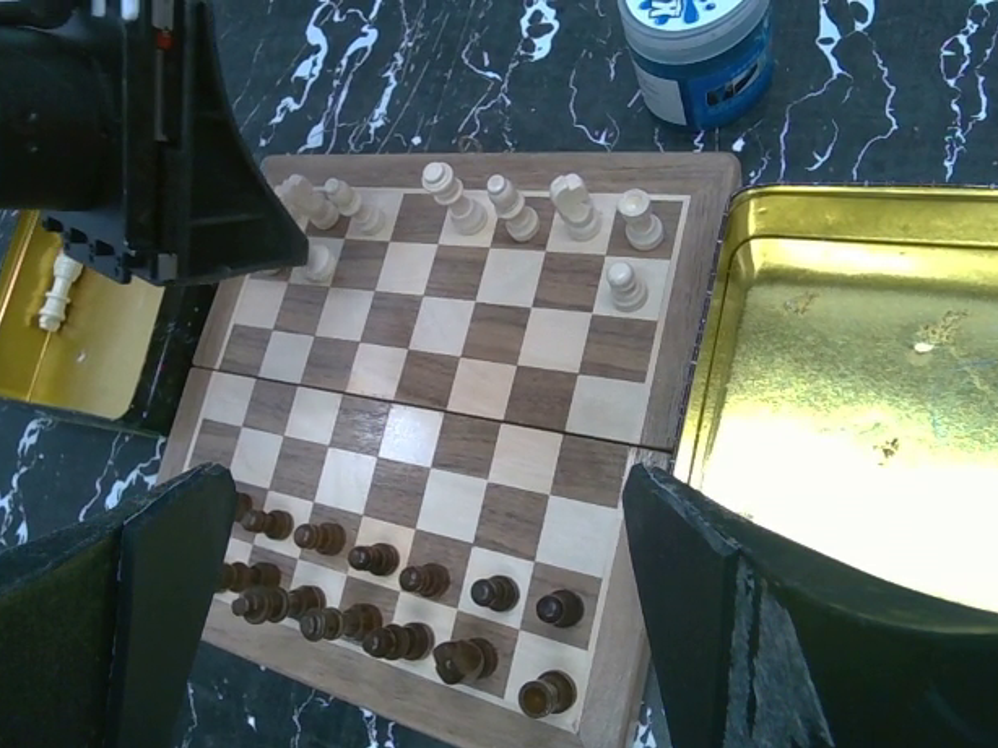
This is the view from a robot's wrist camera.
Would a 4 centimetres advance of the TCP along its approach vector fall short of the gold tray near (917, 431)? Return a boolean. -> True
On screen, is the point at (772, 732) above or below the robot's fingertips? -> Below.
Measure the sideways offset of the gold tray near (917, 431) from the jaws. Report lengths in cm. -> Right 19.3 centimetres.
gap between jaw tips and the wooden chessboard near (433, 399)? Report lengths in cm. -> Roughly 20.3 centimetres.
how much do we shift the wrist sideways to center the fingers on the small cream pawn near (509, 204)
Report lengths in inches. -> Right 1.3 inches.
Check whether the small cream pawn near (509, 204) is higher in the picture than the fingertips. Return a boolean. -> True.
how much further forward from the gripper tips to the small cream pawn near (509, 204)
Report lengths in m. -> Roughly 0.198 metres.
